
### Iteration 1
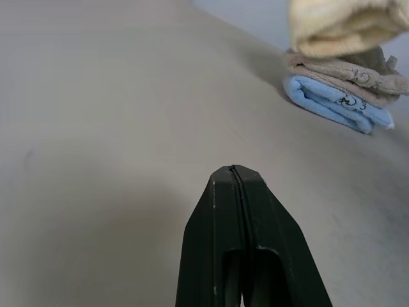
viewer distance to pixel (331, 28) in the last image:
30.3 centimetres

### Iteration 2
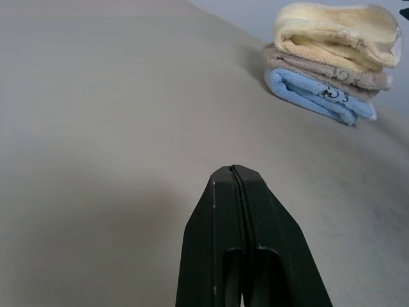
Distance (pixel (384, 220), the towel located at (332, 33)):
22.8 centimetres
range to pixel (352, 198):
23.7 centimetres
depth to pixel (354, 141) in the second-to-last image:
34.3 centimetres
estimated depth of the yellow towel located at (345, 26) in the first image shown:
30.1 centimetres
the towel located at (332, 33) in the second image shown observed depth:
31.2 centimetres
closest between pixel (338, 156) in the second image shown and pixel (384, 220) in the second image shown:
pixel (384, 220) in the second image shown
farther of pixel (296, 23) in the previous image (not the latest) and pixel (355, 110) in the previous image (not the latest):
pixel (355, 110) in the previous image (not the latest)
